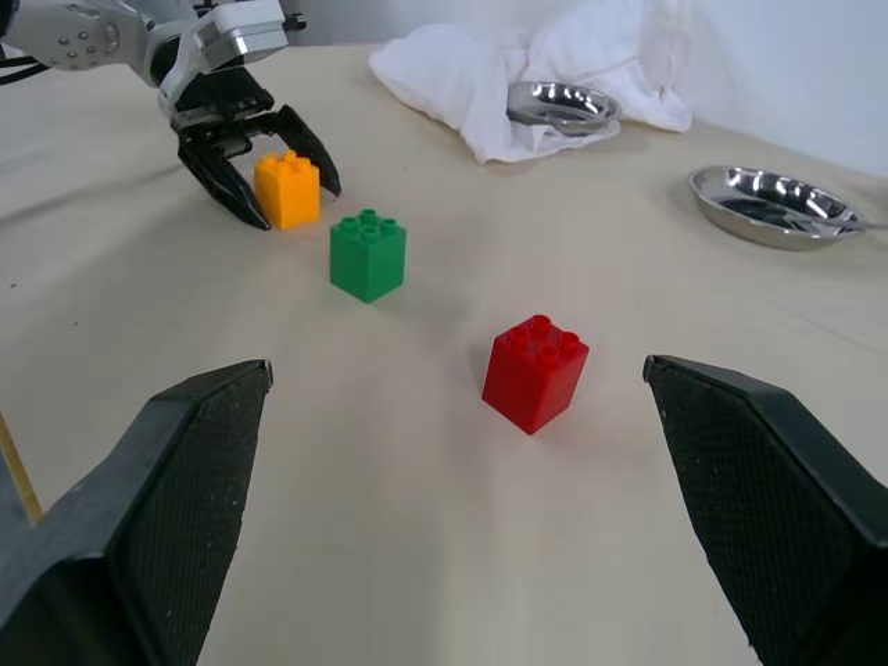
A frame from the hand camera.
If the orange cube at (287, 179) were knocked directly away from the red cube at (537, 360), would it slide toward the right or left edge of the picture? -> left
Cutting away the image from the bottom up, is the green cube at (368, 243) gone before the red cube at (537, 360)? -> no
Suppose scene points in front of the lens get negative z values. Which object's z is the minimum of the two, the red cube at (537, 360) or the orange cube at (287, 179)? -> the orange cube
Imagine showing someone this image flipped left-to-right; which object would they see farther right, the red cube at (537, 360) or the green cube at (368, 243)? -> the green cube
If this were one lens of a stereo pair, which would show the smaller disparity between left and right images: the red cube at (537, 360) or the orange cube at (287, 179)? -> the orange cube
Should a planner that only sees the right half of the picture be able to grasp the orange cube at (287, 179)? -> no
